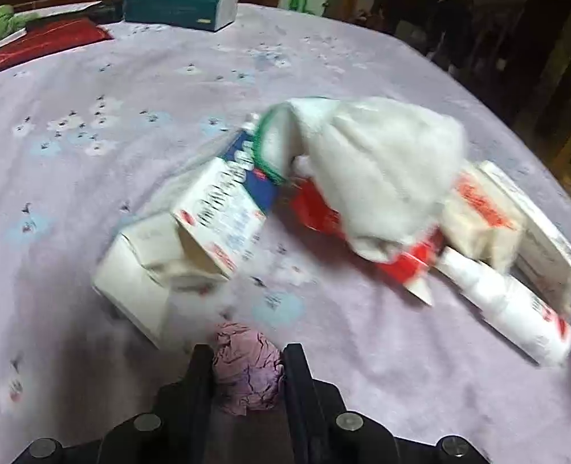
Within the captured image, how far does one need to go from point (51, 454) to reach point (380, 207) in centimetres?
12.5

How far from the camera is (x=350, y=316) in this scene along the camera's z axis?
157mm

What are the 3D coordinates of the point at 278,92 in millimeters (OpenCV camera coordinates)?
(-4, -127, 303)

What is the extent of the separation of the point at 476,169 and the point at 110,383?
208 mm

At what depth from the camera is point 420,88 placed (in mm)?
440

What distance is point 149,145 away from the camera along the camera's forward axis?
0.690ft

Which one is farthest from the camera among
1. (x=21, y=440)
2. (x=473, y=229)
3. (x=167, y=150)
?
(x=167, y=150)

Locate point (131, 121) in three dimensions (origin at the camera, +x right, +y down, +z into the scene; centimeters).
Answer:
(-10.8, -8.2, 22.6)

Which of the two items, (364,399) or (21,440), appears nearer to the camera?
(21,440)

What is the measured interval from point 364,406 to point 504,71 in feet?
11.74

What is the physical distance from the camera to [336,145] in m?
0.12

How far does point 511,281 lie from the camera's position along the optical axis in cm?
16.3

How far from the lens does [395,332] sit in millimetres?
156

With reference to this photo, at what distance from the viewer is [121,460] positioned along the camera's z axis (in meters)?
0.06

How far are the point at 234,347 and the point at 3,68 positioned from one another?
0.40 m

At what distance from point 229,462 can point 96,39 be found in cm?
44.5

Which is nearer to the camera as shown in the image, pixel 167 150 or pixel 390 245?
pixel 390 245

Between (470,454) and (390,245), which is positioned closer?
(470,454)

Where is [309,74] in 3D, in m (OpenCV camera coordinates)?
(0.029, -0.171, 0.356)

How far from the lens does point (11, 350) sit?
104mm

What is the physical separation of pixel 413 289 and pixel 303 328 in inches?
2.24

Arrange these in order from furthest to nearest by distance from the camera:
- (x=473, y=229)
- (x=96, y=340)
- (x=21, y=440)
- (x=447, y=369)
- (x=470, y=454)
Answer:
(x=473, y=229)
(x=447, y=369)
(x=96, y=340)
(x=21, y=440)
(x=470, y=454)

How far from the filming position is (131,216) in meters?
0.17
